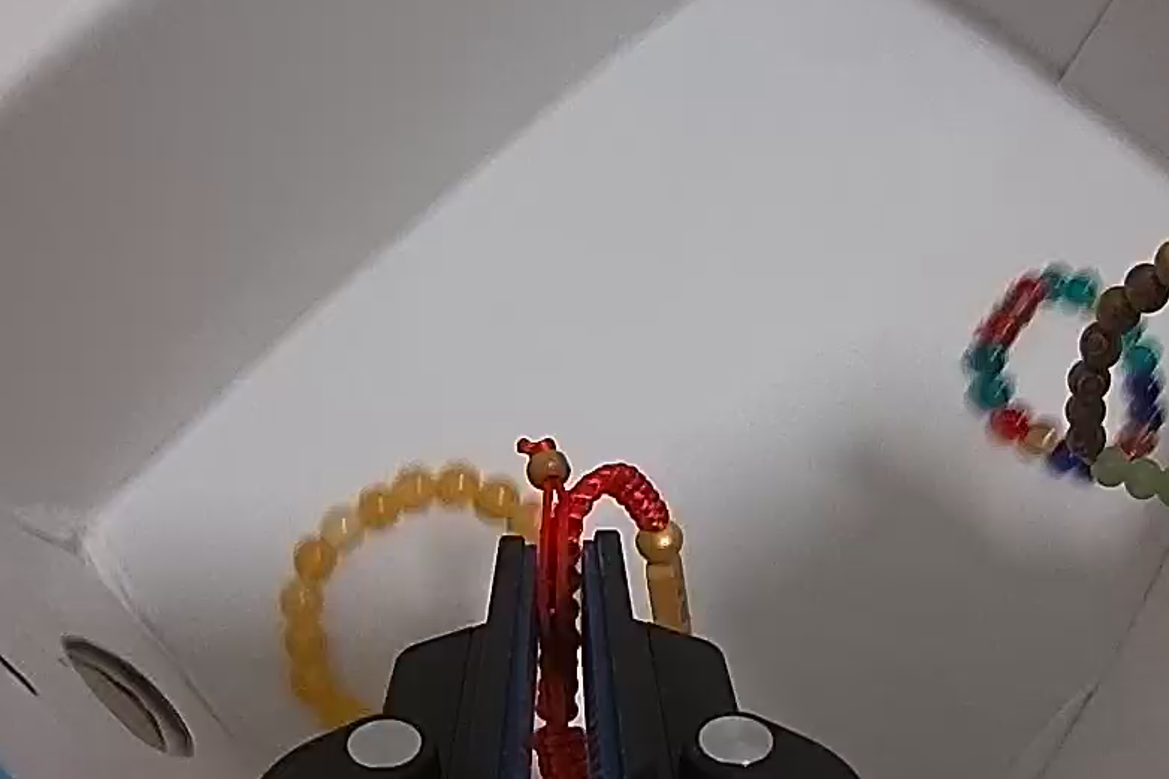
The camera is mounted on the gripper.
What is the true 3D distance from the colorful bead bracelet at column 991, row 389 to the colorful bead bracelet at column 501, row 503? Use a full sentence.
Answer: Going straight from the colorful bead bracelet at column 991, row 389 to the colorful bead bracelet at column 501, row 503 covers 5.3 in.
